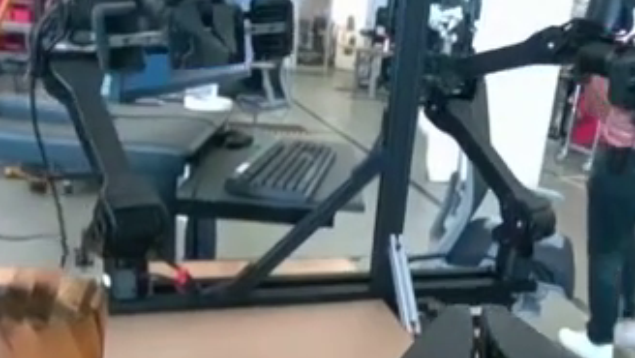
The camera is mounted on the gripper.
1. Give me the range from the camera to the point at (x=519, y=217).
I'd estimate 114.5 cm.
2. Give an estimate of the distance between the point at (x=519, y=217) and the point at (x=97, y=213).
71.9 cm or so.
3. need distance the point at (x=517, y=289) to the point at (x=541, y=238)
Looks like 11.1 cm.
4. What's the distance to the point at (x=97, y=213) from the camera position?
Approximately 86.6 cm.
